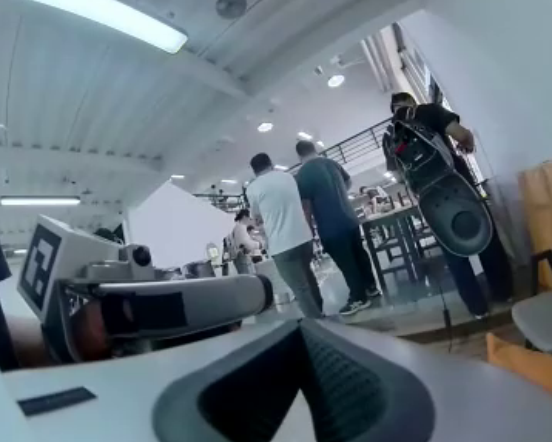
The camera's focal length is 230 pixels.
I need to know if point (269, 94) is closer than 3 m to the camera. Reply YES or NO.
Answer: YES.
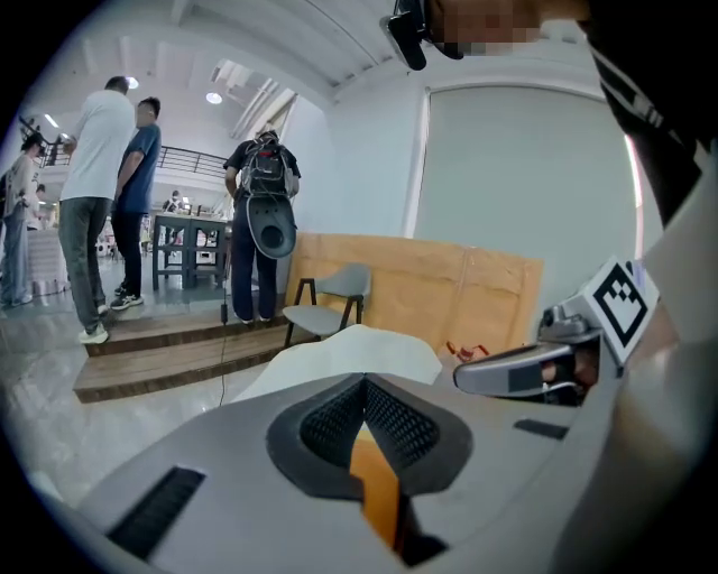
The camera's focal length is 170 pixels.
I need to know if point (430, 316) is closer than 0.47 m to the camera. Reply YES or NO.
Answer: NO.
